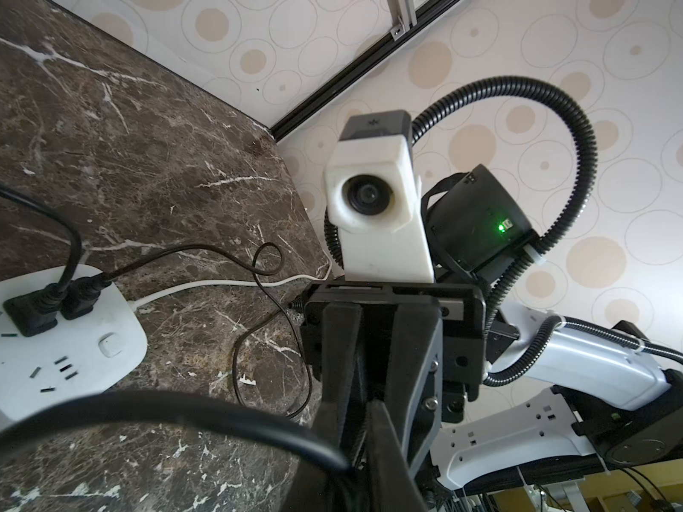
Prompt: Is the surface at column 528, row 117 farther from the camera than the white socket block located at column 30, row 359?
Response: Yes.

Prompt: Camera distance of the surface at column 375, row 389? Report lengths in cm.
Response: 12.6

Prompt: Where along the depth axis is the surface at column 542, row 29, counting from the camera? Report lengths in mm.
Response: 621

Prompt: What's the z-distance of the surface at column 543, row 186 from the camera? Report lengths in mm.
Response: 632

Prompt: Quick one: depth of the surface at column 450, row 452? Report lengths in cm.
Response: 39.9

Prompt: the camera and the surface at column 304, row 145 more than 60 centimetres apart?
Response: Yes.

